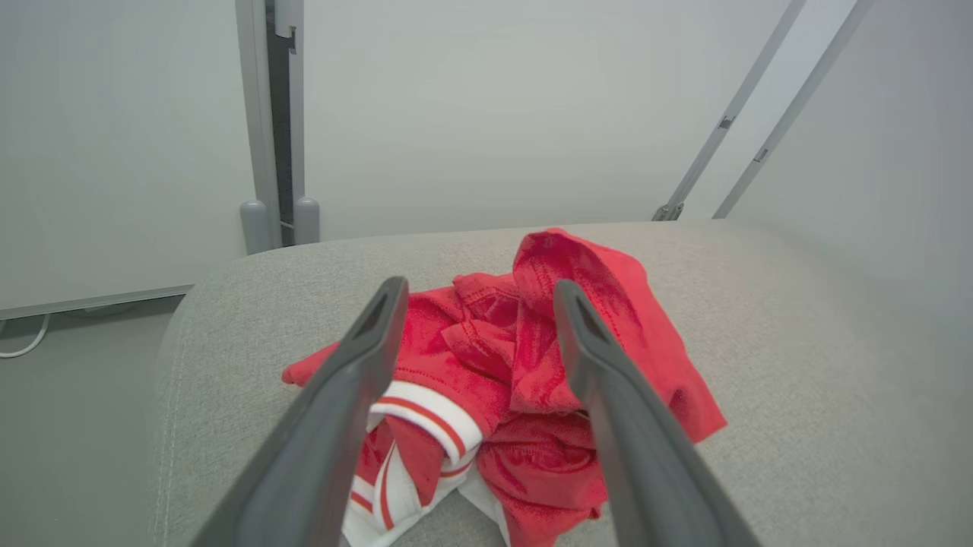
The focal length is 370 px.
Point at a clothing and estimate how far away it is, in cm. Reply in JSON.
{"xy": [477, 403], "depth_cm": 17.0}
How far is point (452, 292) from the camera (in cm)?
22.2
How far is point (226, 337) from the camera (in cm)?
28.1
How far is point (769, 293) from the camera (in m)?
0.511
